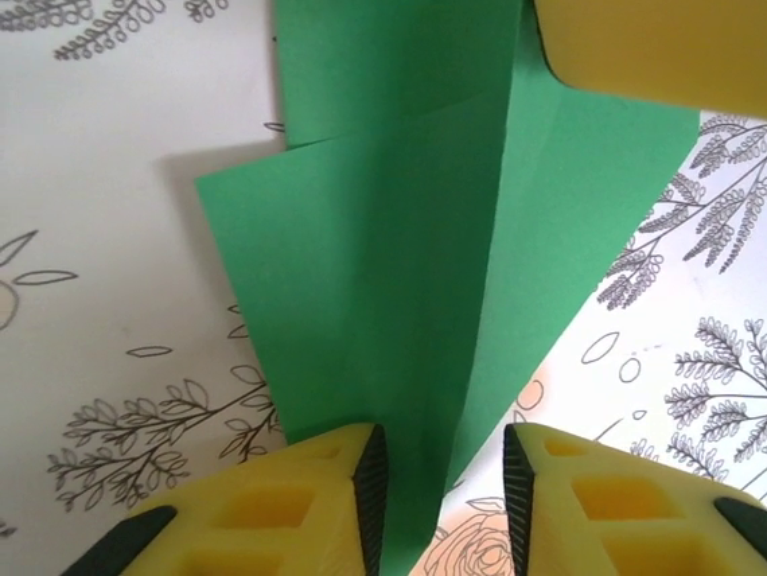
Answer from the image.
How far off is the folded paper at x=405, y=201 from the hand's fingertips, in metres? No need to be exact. About 0.04 m.
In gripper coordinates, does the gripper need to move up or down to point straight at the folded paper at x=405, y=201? Up.
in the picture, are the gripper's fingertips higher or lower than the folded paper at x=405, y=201 Lower.
